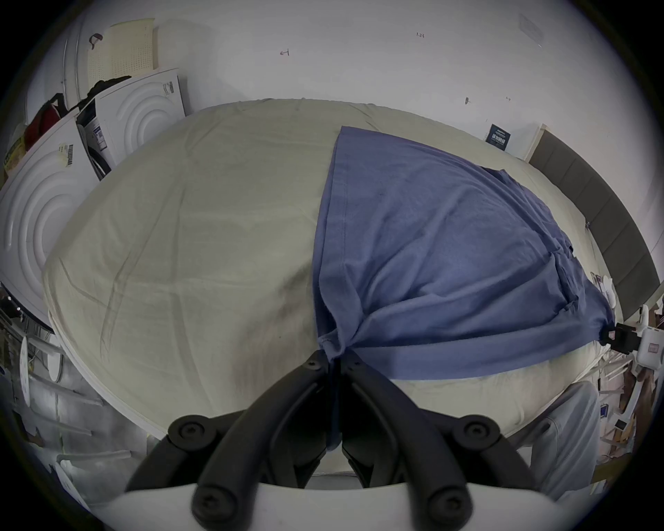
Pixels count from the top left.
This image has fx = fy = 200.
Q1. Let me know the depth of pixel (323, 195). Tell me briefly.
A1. Around 0.234m.

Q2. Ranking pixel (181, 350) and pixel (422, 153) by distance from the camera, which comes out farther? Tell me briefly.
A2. Pixel (422, 153) is farther.

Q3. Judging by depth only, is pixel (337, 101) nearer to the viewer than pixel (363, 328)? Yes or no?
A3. No.

